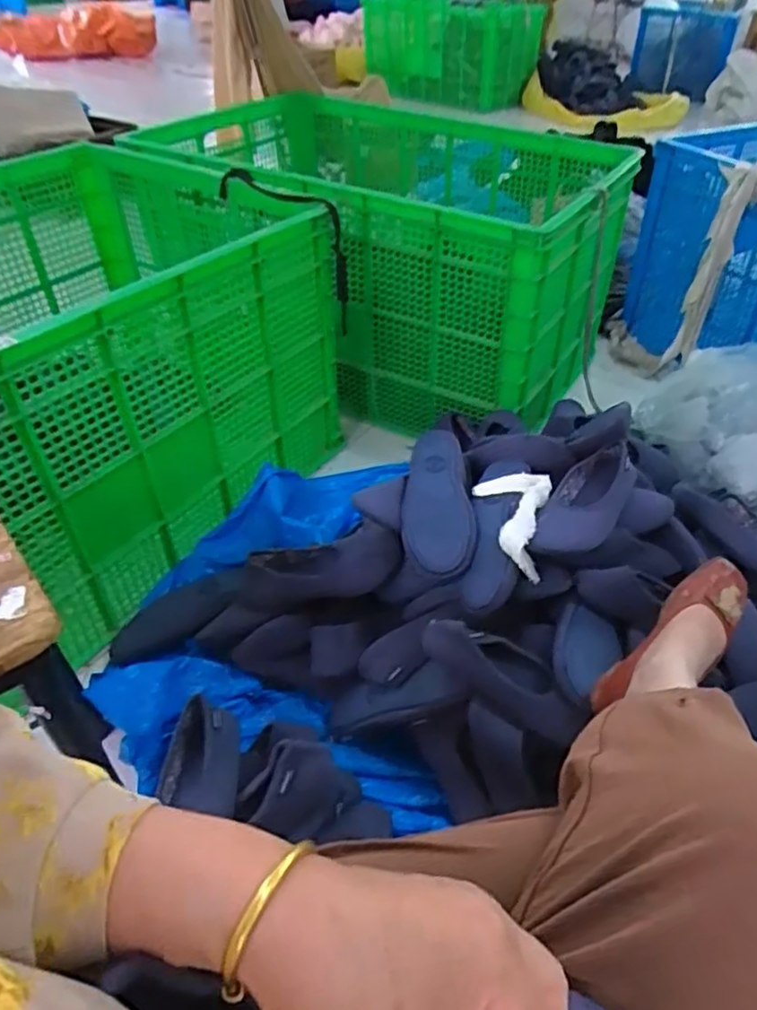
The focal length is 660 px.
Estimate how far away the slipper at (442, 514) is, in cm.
95.8
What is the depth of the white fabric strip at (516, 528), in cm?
91.4
